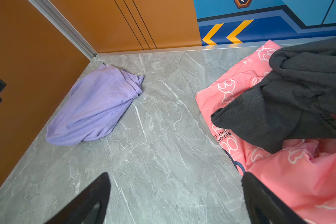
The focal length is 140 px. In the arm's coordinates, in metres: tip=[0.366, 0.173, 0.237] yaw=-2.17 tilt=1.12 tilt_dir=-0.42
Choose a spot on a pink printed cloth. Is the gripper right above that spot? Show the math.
Pink printed cloth: at (305, 184)
Going straight down, the gripper lands at: (214, 196)
Gap right in the picture ≈ 0.109 m
Gap up in the picture ≈ 0.004 m
Picture right, in the arm's axes = (cos(yaw), sin(yaw)) = (cos(-2.17), sin(-2.17)) = (-0.564, -0.826)
Picture up, in the arm's axes = (-sin(yaw), cos(yaw)) = (0.826, -0.564)
Move = gap right * picture right + gap up * picture up = 0.109 * (-0.564, -0.826) + 0.004 * (0.826, -0.564) = (-0.058, -0.092) m
Target = tip + move = (0.366, 0.173) + (-0.058, -0.092) = (0.308, 0.081) m
Length of the move = sqrt((-0.058)^2 + (-0.092)^2) = 0.109 m
Lined up (within 0.02 m)? 0.109 >= 0.02, so no
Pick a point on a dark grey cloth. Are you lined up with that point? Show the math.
Dark grey cloth: at (305, 90)
Going straight down, the gripper lands at: (214, 196)
Gap right in the picture ≈ 0.171 m
Gap up in the picture ≈ 0.123 m
Picture right, in the arm's axes = (cos(yaw), sin(yaw)) = (cos(-2.17), sin(-2.17)) = (-0.564, -0.826)
Picture up, in the arm's axes = (-sin(yaw), cos(yaw)) = (0.826, -0.564)
Move = gap right * picture right + gap up * picture up = 0.171 * (-0.564, -0.826) + 0.123 * (0.826, -0.564) = (0.005, -0.211) m
Target = tip + move = (0.366, 0.173) + (0.005, -0.211) = (0.371, -0.038) m
Length of the move = sqrt(0.005^2 + (-0.211)^2) = 0.211 m
Lined up (within 0.02 m)? 0.211 >= 0.02, so no
